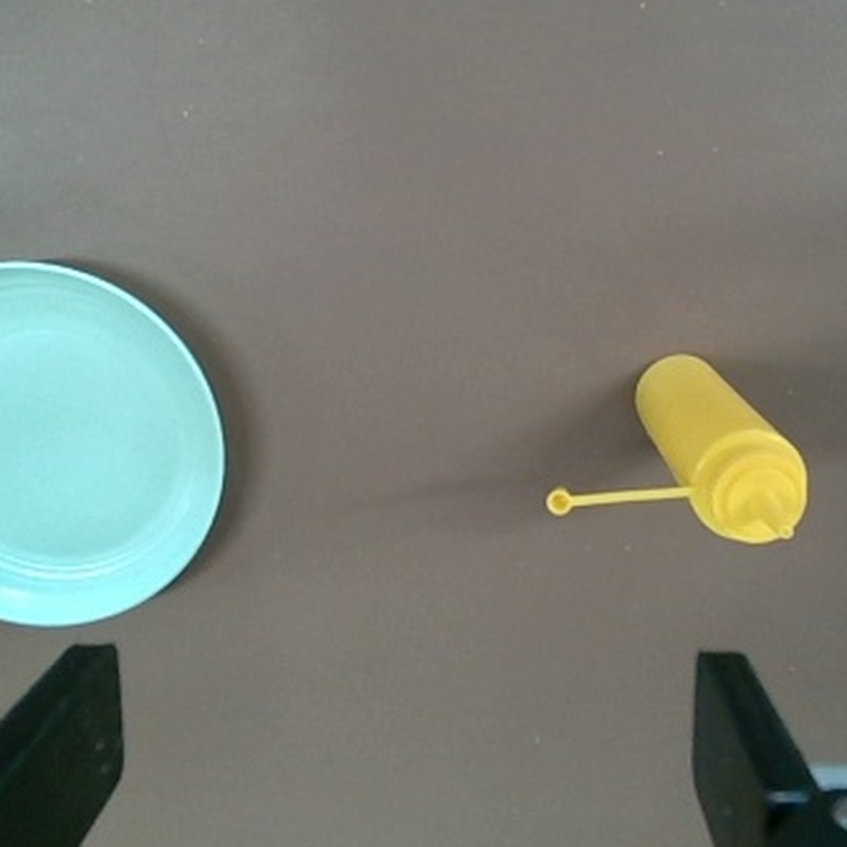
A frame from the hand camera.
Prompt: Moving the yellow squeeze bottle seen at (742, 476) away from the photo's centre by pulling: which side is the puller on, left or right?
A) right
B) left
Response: A

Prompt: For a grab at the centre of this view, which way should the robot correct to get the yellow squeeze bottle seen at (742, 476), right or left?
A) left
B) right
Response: B

